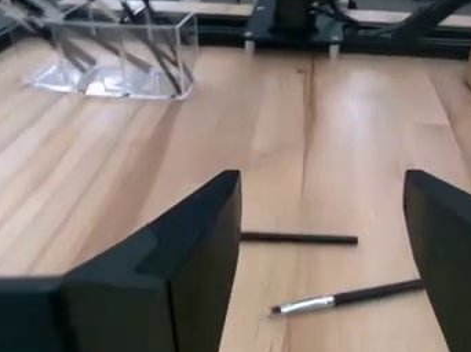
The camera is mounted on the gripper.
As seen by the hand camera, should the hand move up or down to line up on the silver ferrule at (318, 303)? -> Down
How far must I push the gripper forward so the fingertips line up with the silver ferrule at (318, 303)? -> 0.106 metres
